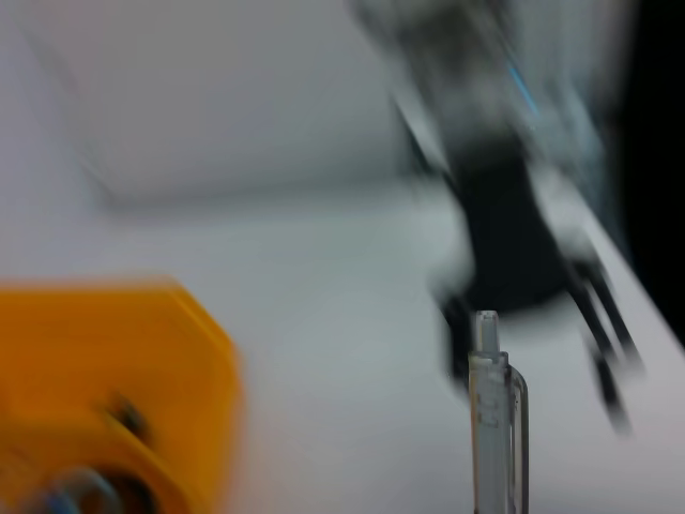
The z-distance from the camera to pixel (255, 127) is 0.722 m.
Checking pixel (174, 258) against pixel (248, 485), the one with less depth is pixel (248, 485).
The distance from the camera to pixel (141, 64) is 0.692 m.
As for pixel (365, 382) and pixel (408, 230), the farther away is pixel (408, 230).
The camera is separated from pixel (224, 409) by 0.455 m.
